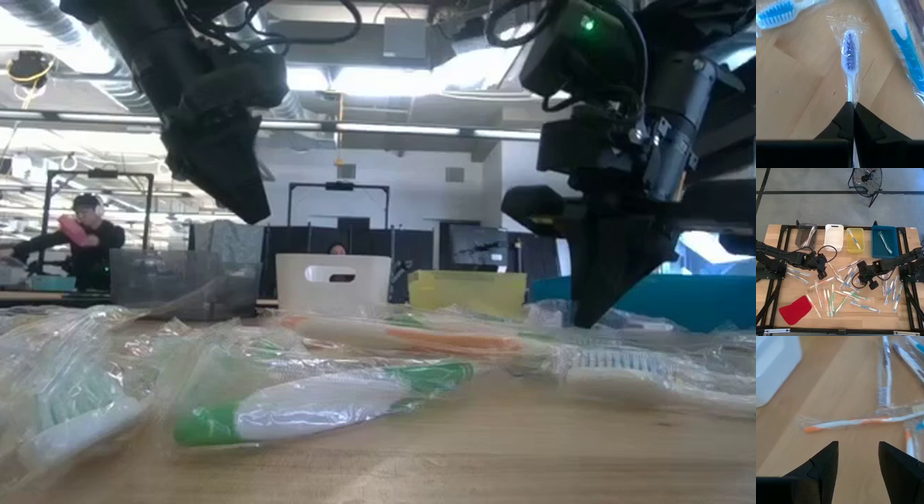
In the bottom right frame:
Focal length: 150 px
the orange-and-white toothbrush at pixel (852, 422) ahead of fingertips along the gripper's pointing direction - 0.096 m
